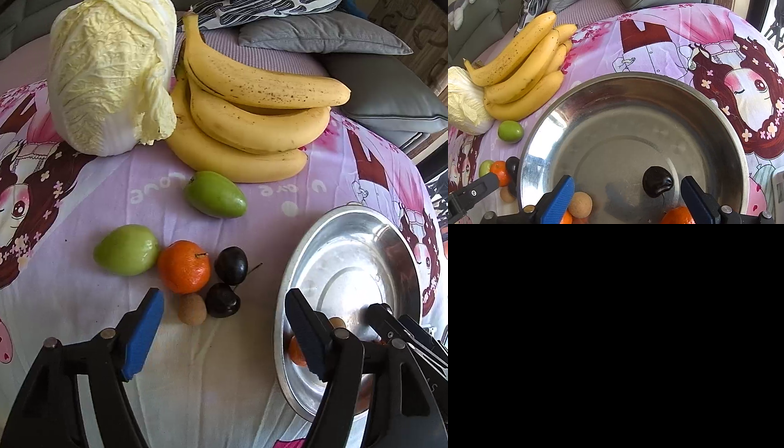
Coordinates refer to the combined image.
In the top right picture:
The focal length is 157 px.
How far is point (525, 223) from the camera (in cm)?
5.5
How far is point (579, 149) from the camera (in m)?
0.179
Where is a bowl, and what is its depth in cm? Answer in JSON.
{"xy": [598, 96], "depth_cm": 17.7}
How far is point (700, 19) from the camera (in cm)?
21.8
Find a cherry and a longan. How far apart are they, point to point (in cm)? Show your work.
Cherry: pixel (658, 181), depth ≈ 13.3 cm
Longan: pixel (580, 204), depth ≈ 13.7 cm
Offset across the image ≈ 7.8 cm
Depth offset = 13.7 - 13.3 = 0.4 cm
Total distance = √(offset across the image² + depth offset²) = √(7.8² + 0.4²) = 7.8 cm
